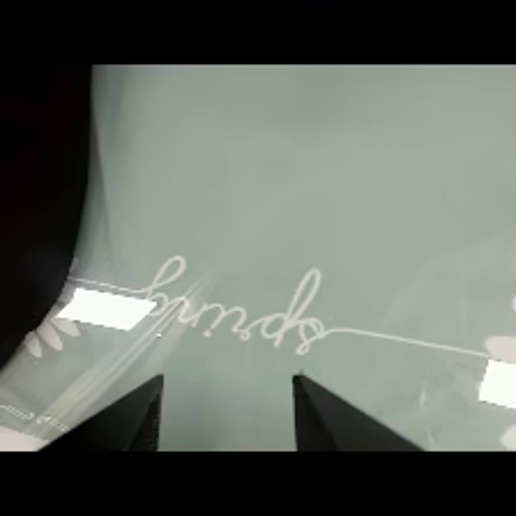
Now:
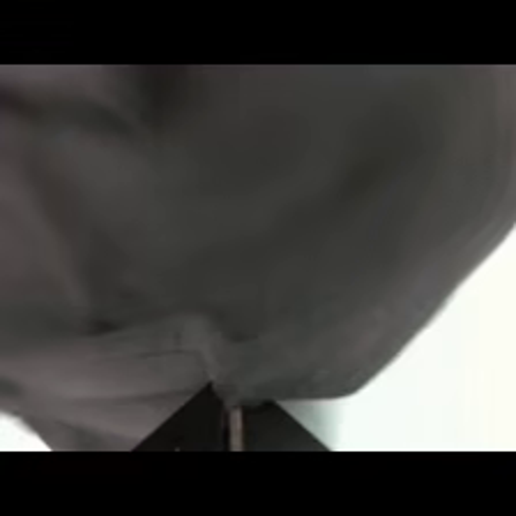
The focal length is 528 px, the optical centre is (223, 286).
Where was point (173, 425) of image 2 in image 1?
on the gripper
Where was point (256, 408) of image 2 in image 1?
on the gripper
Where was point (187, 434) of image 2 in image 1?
on the gripper
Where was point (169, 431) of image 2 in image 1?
on the gripper
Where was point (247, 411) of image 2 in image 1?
on the gripper
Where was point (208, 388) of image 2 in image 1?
on the gripper
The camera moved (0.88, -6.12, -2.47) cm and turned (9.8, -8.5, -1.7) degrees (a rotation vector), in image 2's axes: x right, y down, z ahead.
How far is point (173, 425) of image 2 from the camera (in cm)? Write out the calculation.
In image 1: it moves with the camera, so can't triangulate
Depth by eye ≈ 14.7 cm
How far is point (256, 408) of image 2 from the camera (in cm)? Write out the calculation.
In image 1: it moves with the camera, so can't triangulate
Depth by eye ≈ 15.8 cm
